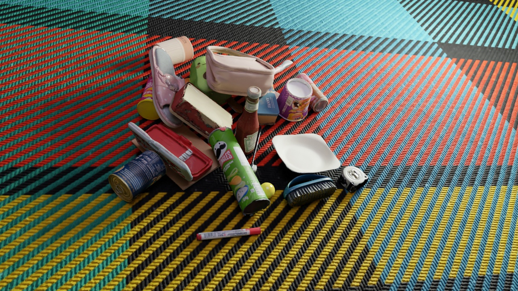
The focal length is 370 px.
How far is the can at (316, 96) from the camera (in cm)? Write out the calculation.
Edges: (297, 75), (323, 109)
Actual span parallel to the image plane ≈ 14.2 cm
Span in pixels = sqrt((323 - 297)^2 + (109 - 75)^2) = 43 px
Distance from the camera = focal length * actual span / span in pixels = 370 * 14.2 / 43 = 122.2 cm
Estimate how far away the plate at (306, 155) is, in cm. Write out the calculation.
Edges: (272, 138), (340, 165)
Actual span parallel to the image plane ≈ 20.2 cm
Span in pixels = sqrt((340 - 272)^2 + (165 - 138)^2) = 73 px
Distance from the camera = focal length * actual span / span in pixels = 370 * 20.2 / 73 = 102.4 cm
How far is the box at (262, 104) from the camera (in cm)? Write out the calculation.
Edges: (260, 89), (260, 125)
Actual span parallel to the image plane ≈ 11.2 cm
Span in pixels = 125 - 89 = 36 px
Distance from the camera = focal length * actual span / span in pixels = 370 * 11.2 / 36 = 115.1 cm
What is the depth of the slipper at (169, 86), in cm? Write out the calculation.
Edges: (164, 50), (171, 127)
Actual span parallel to the image plane ≈ 22.0 cm
Span in pixels = sqrt((171 - 164)^2 + (127 - 50)^2) = 77 px
Distance from the camera = focal length * actual span / span in pixels = 370 * 22.0 / 77 = 105.7 cm
